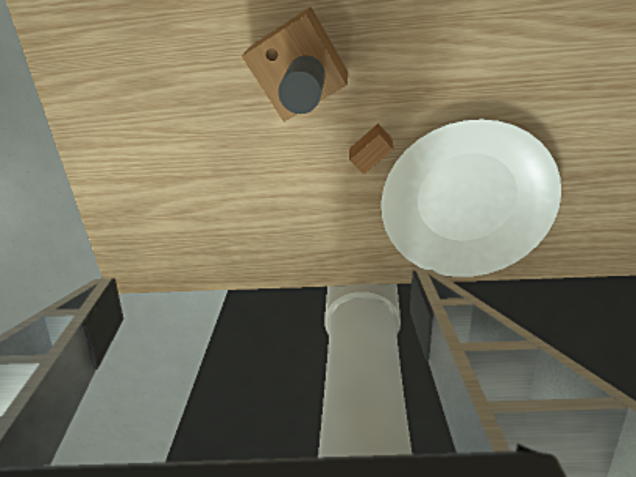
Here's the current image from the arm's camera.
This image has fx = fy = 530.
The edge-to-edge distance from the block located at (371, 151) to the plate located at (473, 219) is 0.6 in.
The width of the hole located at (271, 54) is 0.4 in.
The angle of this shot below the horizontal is 59°.
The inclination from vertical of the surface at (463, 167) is 90°.
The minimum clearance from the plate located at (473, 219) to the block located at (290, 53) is 3.6 in.
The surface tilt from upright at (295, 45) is 90°.
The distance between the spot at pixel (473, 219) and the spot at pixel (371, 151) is 5.7 in.
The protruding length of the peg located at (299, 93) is 2.3 in.
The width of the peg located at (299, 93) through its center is 1.3 in.
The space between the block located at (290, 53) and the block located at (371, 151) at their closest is 2.3 in.
